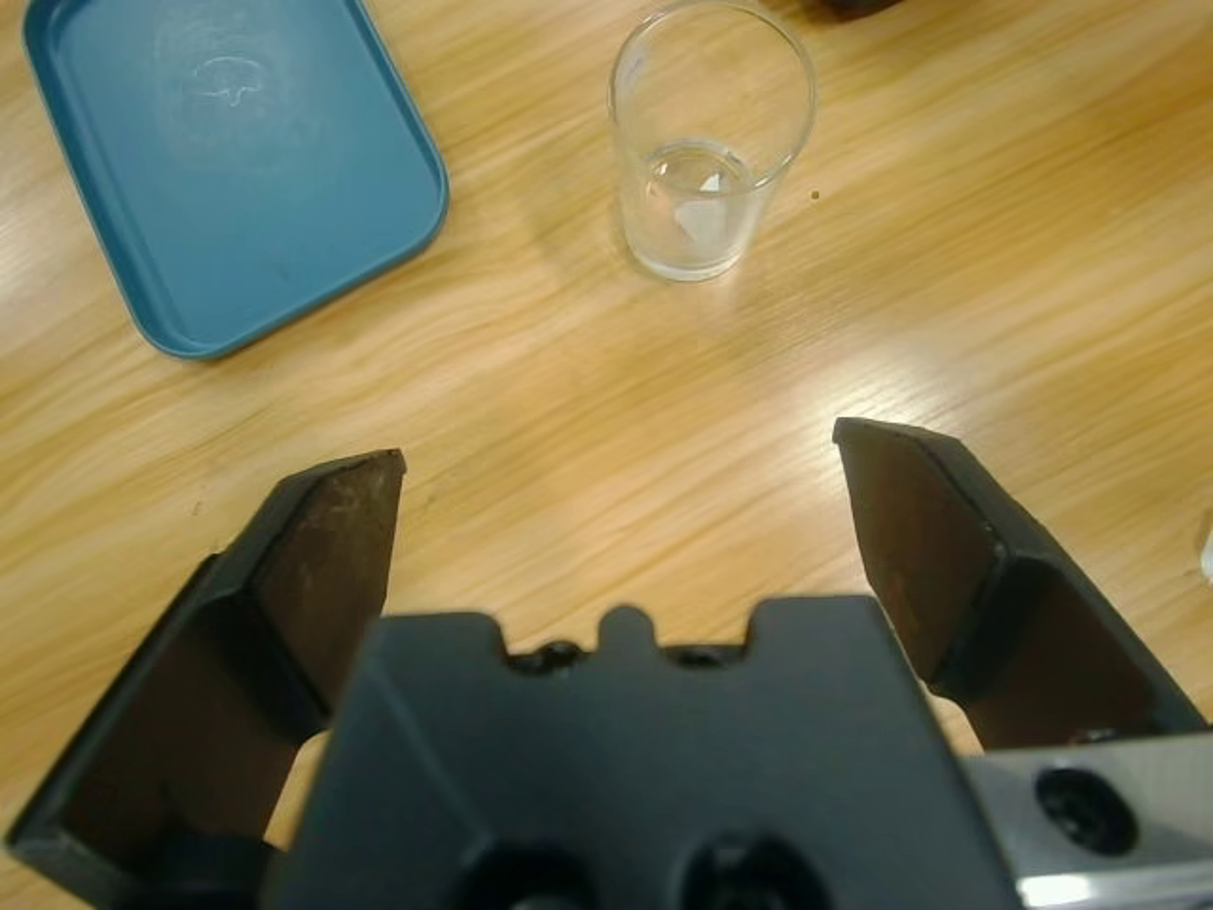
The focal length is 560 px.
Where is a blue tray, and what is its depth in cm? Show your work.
Location: (251, 150)
Edge pixels: (83, 196), (389, 64)
Size in the image = √((389 - 83)² + (196 - 64)²) = 333 px
Physical size ≈ 17.6 cm
Depth = focal length × physical size / size in the image = 560 × 17.6 / 333 = 29.6 cm
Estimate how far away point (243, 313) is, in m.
0.28
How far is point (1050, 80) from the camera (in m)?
0.27
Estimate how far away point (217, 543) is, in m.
0.28
